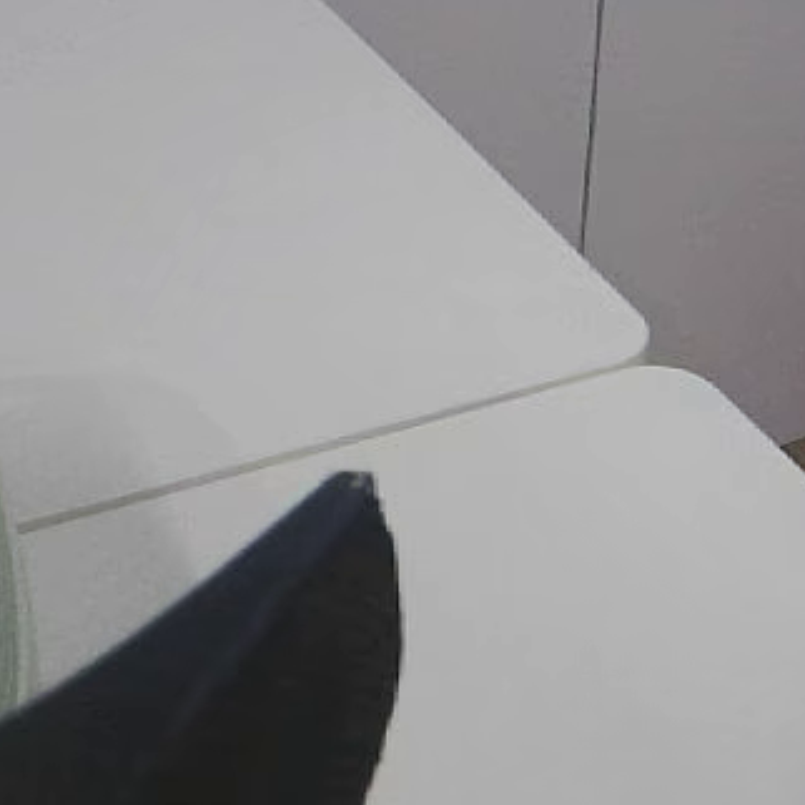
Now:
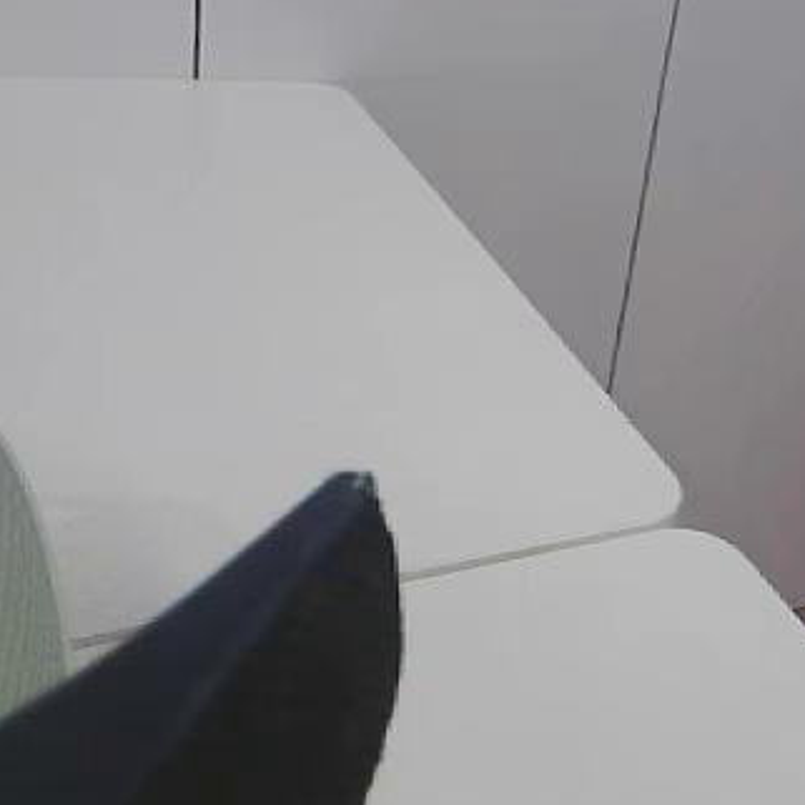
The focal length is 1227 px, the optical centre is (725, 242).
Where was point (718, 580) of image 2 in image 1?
[693, 411]
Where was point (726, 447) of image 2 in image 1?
[704, 295]
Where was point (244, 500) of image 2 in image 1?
[206, 372]
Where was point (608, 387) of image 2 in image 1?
[580, 245]
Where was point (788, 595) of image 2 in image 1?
[775, 433]
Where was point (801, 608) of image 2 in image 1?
[789, 444]
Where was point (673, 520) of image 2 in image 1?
[644, 356]
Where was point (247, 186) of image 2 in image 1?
[179, 62]
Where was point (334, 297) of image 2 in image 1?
[281, 166]
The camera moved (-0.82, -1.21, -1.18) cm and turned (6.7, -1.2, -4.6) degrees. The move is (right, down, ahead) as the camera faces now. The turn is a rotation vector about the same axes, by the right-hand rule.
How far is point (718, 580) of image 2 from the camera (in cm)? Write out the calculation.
Same point in image 1: (693, 411)
Lens distortion: small
Without the rotation = (693, 411) rotated by (-6.7, 1.2, 4.6) degrees = (699, 558)
Disparity in y = 558 - 580 = -22 px
Pixels from centre = 558 - 242 = 316 px
Depth = (focal length · move down - pixels from centre · move ahead) / disparity = (1227 · (-1.21) - 316 · (-1.18)) / (-22) = (-1484.67 - (-372.88)) / (-22) = -1111.79 / (-22) = 50.5 cm
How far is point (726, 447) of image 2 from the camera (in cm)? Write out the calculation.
Same point in image 1: (704, 295)
Lens distortion: small
Without the rotation = (704, 295) rotated by (-6.7, 1.2, 4.6) degrees = (720, 439)
Disparity in y = 439 - 447 = -8 px, too small to triangulate
Depth by eye ≈ 142.4 cm
